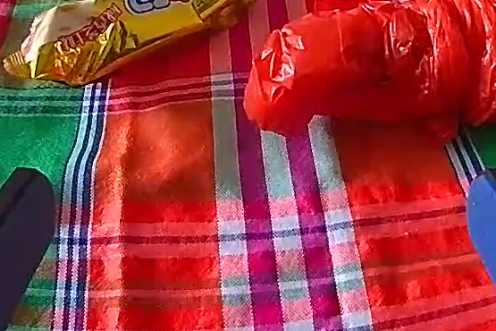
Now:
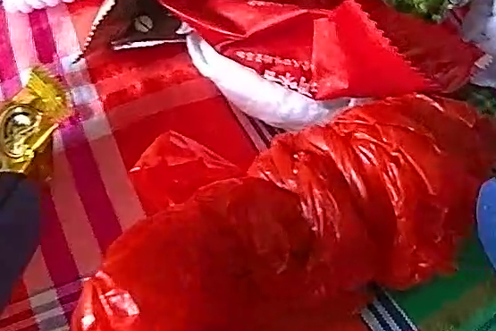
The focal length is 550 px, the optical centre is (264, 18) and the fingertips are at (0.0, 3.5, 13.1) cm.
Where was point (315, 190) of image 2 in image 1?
[438, 13]
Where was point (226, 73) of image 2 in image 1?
out of view
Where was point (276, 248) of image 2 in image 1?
[404, 38]
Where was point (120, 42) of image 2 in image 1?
out of view
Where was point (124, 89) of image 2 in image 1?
out of view
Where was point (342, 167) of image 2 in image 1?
[459, 7]
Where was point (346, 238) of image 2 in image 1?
[451, 49]
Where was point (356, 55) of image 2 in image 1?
out of view
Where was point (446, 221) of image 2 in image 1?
out of view
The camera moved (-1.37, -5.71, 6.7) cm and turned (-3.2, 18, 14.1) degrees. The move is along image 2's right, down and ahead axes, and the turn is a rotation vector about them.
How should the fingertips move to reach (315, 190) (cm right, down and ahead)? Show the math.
Match in image 1: (438, 13)
Lens distortion: small
With the camera's turn undone = (438, 13) rotated by (3.2, -18, -14.1) degrees = (252, -37)
Disparity in y = -37 − 190 = -227 px
Pixels from centre = -37 − 18 = -55 px
Depth = (focal length × move down − pixels from centre × move ahead) / disparity = (550 × (-5.71) − (-55) × 6.7) / (-227) = (-3140.5 − (-368.5)) / (-227) = -2772 / (-227) = 12.2 cm
Right of the camera ≈ 1.2 cm
Down from the camera ≈ 4.0 cm
Offset = (right, down, depth) − fingertips = (1.2, 4.0, 12.2) − (0.0, 3.5, 13.1) = (1.2, 0.5, -0.9) cm
Between the fingers? yes
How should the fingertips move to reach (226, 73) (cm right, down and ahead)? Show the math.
Match in image 1: out of view, so can't triangulate
Depth by eye ≈ 17.5 cm
Right of the camera = (x − centre x) × depth / focal length = (226 − 264) × 17.5 / 550 = -1.2 cm
Down from the camera = (y − centre y) × depth / focal length = (73 − 18) × 17.5 / 550 = 1.8 cm
Offset = (right, down, depth) − fingertips = (-1.2, 1.8, 17.5) − (0.0, 3.5, 13.1) = (-1.2, -1.7, 4.4) cm
Between the fingers? no
